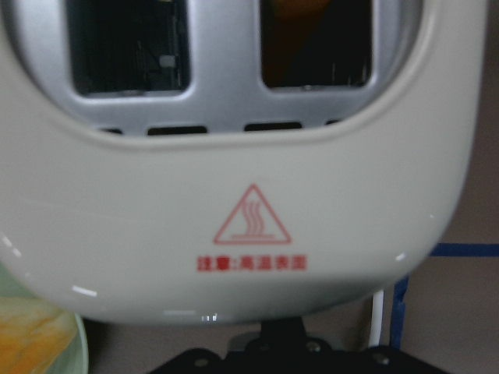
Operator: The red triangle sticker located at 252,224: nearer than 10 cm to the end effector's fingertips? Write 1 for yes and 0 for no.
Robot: 1
